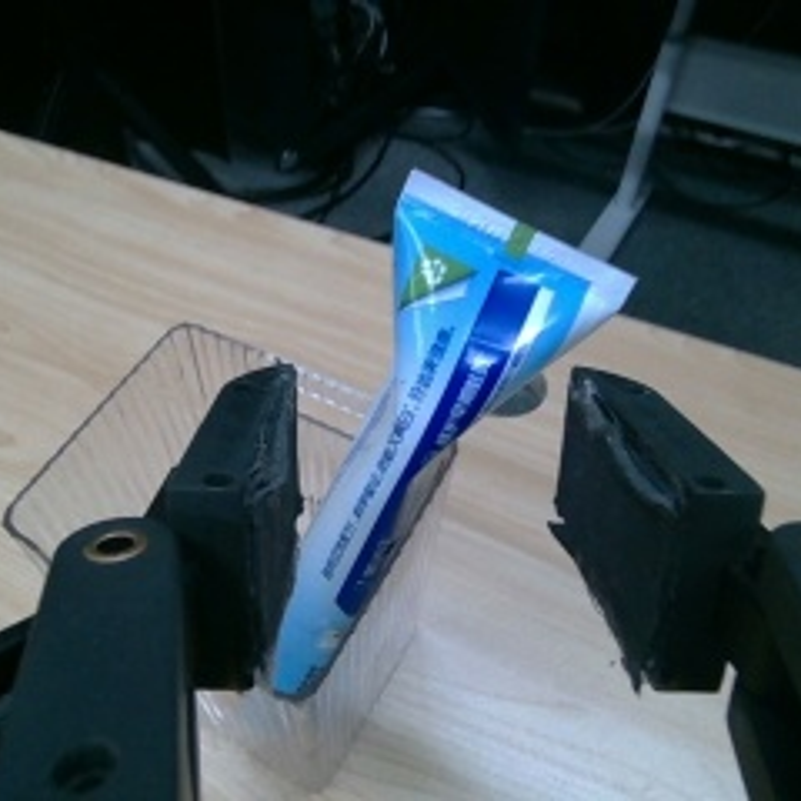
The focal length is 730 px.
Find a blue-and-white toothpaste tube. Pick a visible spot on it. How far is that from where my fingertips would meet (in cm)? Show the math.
Where the fingertips would meet: at (429, 442), depth: about 11.2 cm
Blue-and-white toothpaste tube: at (505, 295), depth: about 17.2 cm
Ahead = object depth - fingertip depth = 17.2 - 11.2 = 6.0 cm
Right of the fingertips: about 2.3 cm
Down from the fingertips: about -3.1 cm
Total distance = sqrt(ahead^2 + right^2 + down^2) = sqrt(6.0^2 + 2.3^2 + (-3.1)^2) = 7.1 cm
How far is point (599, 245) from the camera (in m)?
1.481
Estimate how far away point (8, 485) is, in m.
0.349
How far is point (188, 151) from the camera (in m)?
1.554
